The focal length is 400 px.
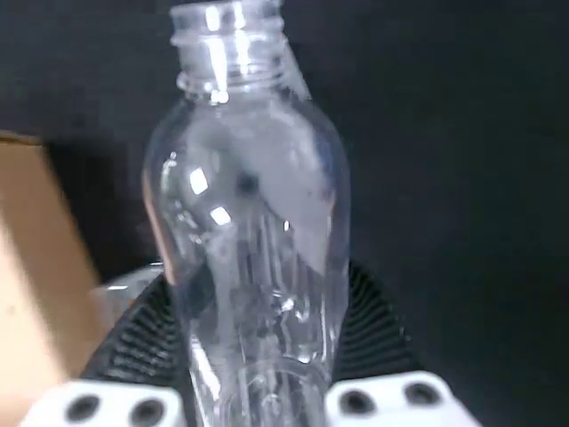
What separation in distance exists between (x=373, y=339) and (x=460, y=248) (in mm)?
113

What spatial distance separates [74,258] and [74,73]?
0.304 ft

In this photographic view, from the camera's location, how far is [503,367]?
0.190 meters

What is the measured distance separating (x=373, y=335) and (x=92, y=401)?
6.0 centimetres

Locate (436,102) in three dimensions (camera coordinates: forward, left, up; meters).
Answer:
(0.183, -0.071, 0.048)

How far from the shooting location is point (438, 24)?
0.180 metres

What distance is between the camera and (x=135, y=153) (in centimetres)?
20.1

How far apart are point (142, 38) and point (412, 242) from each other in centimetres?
16.2

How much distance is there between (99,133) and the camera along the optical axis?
0.202 meters

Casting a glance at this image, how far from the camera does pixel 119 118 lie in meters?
0.200

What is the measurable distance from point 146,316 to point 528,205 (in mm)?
169

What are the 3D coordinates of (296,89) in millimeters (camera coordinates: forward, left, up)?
(185, -8, 54)

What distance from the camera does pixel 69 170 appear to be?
0.678 ft

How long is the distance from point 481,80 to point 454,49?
18mm

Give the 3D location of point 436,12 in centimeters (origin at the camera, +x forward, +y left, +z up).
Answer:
(18.0, -7.0, 8.7)

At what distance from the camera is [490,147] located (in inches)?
7.15

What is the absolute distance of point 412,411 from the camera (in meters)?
0.075

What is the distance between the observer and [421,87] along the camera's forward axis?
183 mm
